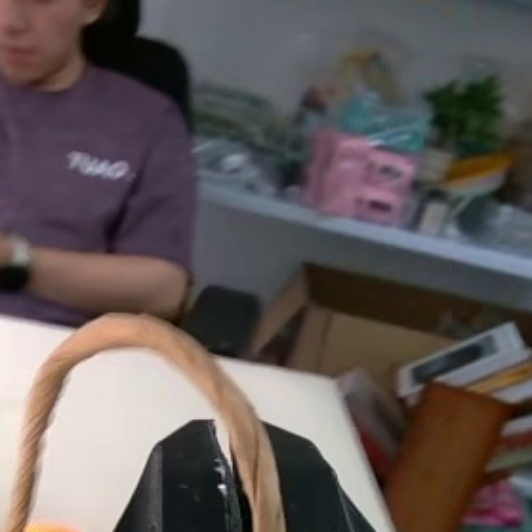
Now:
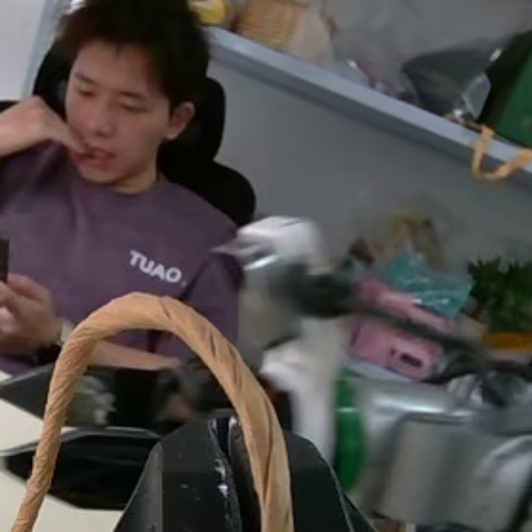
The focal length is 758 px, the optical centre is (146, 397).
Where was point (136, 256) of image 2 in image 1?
[77, 157]
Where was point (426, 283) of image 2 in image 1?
[383, 121]
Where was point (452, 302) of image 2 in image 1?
[414, 136]
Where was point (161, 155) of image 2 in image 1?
[84, 41]
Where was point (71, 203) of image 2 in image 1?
out of view
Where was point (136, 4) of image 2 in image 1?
out of view
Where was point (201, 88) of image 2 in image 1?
out of view
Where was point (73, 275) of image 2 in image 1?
[14, 188]
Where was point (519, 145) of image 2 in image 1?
out of view
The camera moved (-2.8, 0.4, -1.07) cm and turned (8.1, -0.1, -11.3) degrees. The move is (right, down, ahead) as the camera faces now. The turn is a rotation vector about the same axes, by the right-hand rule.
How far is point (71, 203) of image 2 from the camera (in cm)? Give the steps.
Same point in image 1: out of view, so can't triangulate
Estimated depth: about 105.8 cm
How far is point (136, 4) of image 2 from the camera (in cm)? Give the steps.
Same point in image 1: out of view, so can't triangulate
Estimated depth: about 96.4 cm
